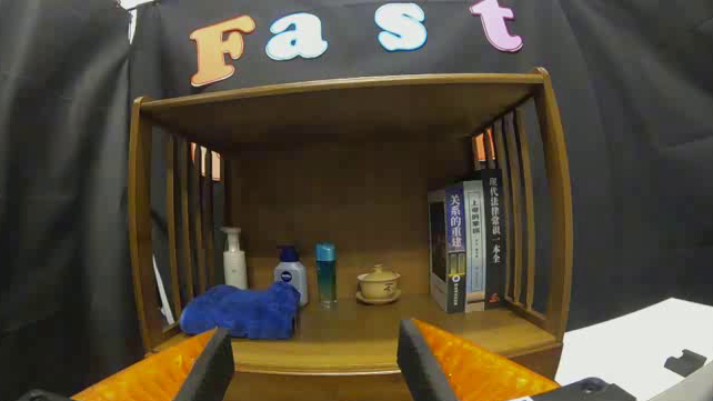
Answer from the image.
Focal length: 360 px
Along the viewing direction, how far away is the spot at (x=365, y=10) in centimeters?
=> Roughly 131.1 cm from the viewpoint.
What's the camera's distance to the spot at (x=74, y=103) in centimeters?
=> Approximately 94.7 cm.
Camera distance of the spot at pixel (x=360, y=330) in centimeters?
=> I'd say 56.7 cm.
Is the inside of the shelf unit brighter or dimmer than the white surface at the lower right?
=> The inside of the shelf unit is dimmer than the white surface.
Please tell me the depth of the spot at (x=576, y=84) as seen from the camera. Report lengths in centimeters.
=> About 128.0 cm from the camera.
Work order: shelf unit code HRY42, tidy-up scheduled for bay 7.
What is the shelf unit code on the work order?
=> HRY42
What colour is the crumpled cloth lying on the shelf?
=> The crumpled cloth is blue.
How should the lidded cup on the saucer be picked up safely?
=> Lift it gently and keep it level so that the lid doesn't slide off.
